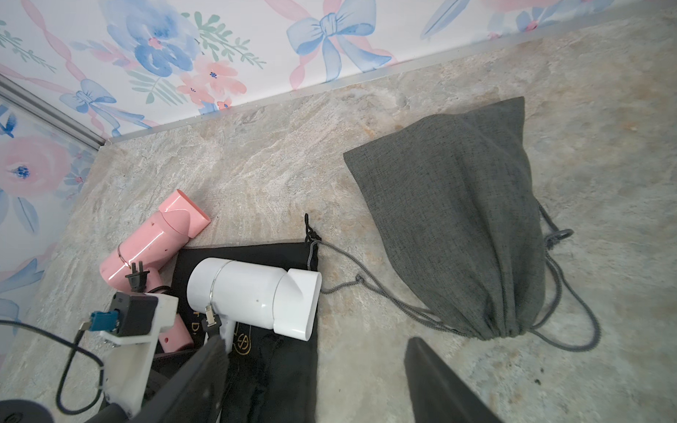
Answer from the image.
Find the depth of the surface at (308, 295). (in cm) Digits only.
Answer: 28.2
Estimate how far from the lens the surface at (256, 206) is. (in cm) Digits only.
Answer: 40.0
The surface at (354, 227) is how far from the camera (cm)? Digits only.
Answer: 34.7
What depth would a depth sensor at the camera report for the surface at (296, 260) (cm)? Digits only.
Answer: 34.6
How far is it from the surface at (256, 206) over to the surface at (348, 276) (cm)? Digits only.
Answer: 18.9
